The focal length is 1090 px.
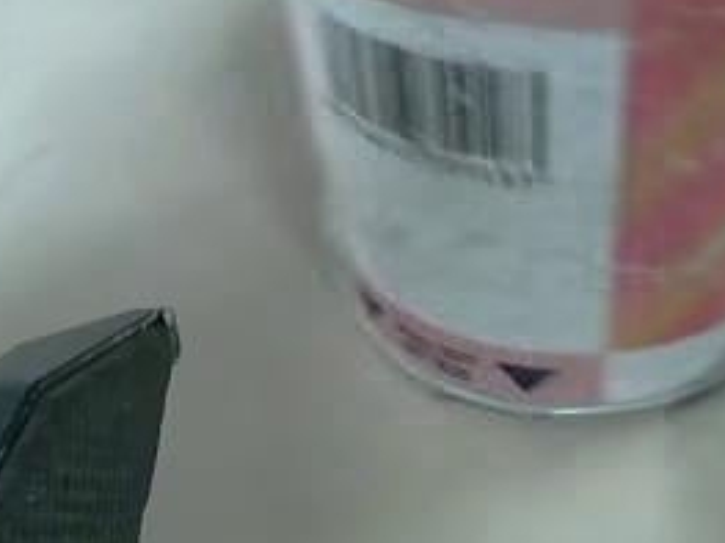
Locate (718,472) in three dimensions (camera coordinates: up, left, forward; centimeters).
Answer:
(-2.3, -4.0, 11.9)

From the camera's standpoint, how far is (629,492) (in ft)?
0.39

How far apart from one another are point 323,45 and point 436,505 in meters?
0.05

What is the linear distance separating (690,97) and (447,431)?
0.05m

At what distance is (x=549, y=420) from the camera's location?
128 millimetres

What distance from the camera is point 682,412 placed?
0.13 m

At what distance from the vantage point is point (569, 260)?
11.0cm

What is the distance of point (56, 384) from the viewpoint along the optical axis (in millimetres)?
81

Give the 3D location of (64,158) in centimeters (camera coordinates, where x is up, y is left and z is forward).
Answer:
(1.8, 4.7, 17.8)

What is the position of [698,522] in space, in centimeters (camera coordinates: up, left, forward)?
(-2.7, -3.7, 11.5)

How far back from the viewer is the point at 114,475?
0.292ft

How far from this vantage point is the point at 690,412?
4.94 inches

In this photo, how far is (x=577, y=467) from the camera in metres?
0.12

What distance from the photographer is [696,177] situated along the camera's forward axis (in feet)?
0.34

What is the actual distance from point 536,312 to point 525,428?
18 millimetres
